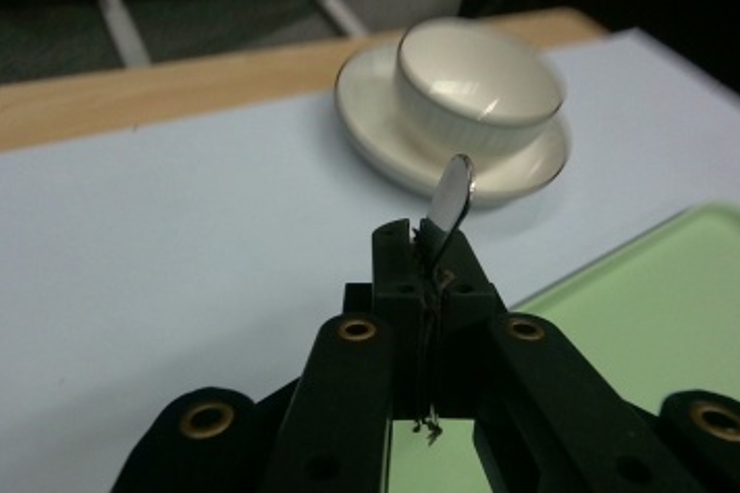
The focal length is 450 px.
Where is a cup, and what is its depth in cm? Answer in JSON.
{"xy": [477, 86], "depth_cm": 34.2}
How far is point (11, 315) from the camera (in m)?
0.22
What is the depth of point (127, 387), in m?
0.21
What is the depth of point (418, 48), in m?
0.32
